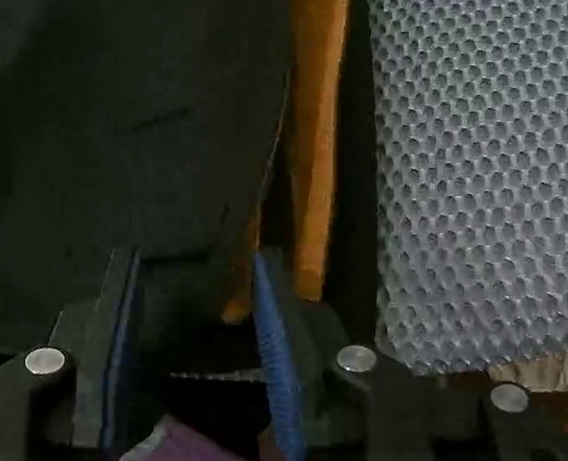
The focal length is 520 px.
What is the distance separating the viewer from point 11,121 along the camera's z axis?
250 mm

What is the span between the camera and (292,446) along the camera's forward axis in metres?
0.078

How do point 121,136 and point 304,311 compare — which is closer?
point 304,311

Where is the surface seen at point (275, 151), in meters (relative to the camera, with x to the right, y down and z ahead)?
(-0.002, -0.023, 0.152)

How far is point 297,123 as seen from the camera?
15.7cm

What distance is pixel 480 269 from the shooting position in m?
0.149

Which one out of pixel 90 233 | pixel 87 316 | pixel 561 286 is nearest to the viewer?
pixel 87 316

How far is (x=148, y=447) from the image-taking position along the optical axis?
0.215 m

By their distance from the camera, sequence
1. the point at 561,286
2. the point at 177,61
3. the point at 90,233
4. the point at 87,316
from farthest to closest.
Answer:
the point at 90,233, the point at 177,61, the point at 561,286, the point at 87,316

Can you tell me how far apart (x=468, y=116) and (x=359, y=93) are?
41mm

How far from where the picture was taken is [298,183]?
0.152 meters

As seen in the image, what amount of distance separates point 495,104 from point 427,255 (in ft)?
0.176

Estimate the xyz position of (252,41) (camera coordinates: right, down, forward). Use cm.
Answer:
(-1.0, -6.2, 16.3)

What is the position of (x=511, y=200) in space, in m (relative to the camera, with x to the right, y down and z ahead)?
(0.070, -0.006, 0.149)

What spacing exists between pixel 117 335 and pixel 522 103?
13.8 cm

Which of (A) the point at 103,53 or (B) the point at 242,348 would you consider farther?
(A) the point at 103,53

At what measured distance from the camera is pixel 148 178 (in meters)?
0.191

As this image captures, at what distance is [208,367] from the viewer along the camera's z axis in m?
0.171

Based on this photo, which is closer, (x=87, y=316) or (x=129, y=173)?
(x=87, y=316)

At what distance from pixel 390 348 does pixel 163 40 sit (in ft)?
0.461

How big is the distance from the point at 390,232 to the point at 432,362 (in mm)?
45

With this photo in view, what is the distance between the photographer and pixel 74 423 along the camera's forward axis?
71mm

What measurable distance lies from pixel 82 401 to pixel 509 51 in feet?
0.533
